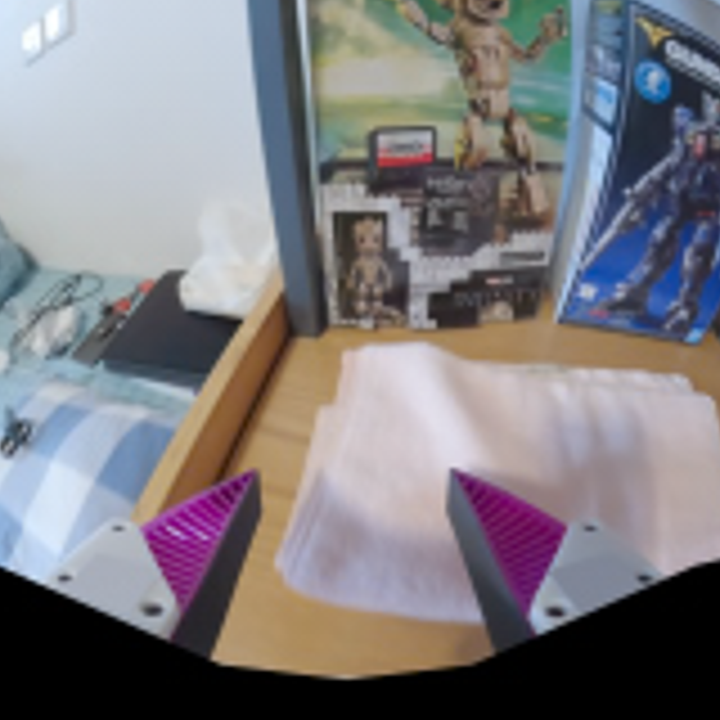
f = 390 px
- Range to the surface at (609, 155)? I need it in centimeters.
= 21.5
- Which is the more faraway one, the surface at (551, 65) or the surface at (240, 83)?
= surface at (240, 83)
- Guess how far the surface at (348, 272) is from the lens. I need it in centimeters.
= 30.9
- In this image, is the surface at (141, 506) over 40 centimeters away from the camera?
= No.
